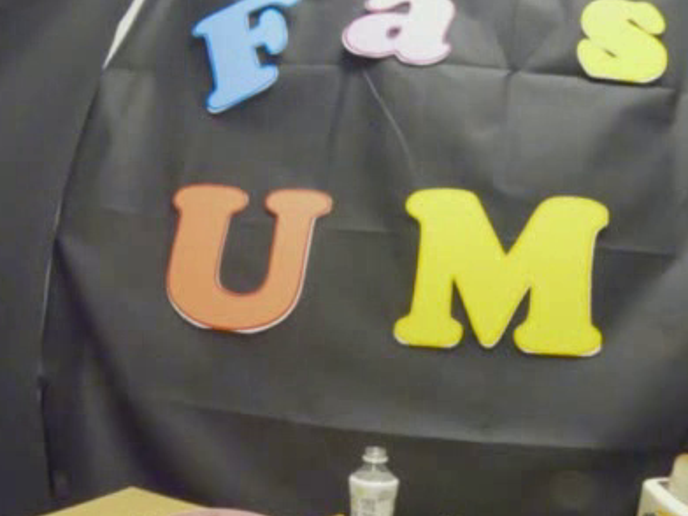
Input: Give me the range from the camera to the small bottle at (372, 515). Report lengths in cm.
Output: around 64.5 centimeters
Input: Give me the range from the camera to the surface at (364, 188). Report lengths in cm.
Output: around 101.1 centimeters
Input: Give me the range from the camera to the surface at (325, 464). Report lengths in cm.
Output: around 92.3 centimeters
